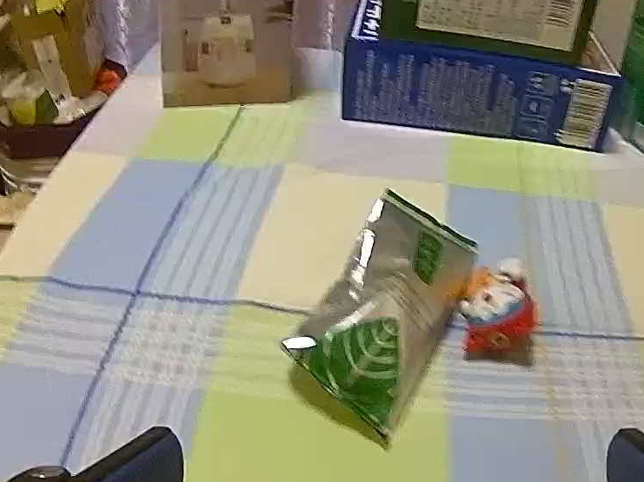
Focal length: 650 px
In the image, should the blue box near <392, 81> move up or down to reach the packet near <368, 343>?
Down
Is the packet narrow enough to fit between gripper fingers opened all the way to 20 cm?
Yes
The blue box near <392, 81> doesn't move, so does the packet have to travel farther from the camera or closer to the camera to get to it?
Farther
